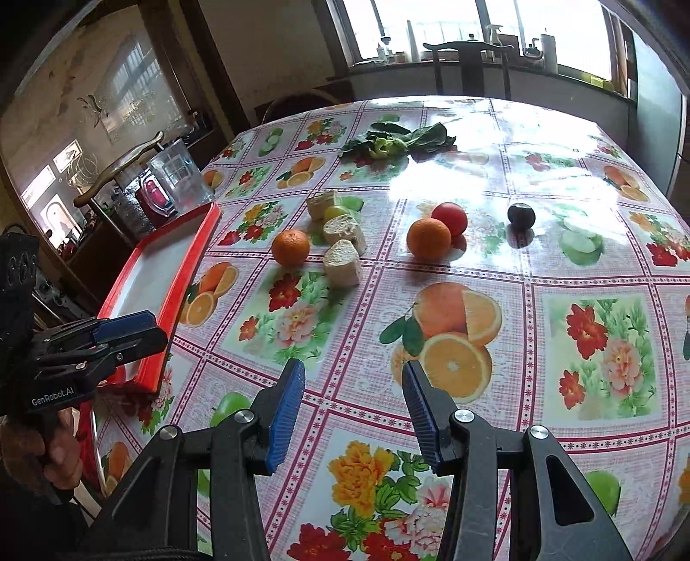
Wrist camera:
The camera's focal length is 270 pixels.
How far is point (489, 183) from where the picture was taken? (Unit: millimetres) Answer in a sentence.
Point (489, 183) sits 258 millimetres from the camera.
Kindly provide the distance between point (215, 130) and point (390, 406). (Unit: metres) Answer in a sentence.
From point (215, 130) to point (390, 406) it is 1.856 metres.
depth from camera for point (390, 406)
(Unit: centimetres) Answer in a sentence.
Measured from the camera, point (390, 406) is 15.0 centimetres away.
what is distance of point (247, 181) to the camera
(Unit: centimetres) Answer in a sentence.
Point (247, 181) sits 44.3 centimetres from the camera.
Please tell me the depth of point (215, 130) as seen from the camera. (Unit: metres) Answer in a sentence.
Measured from the camera, point (215, 130) is 1.301 metres away.
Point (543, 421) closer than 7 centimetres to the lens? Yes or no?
No.
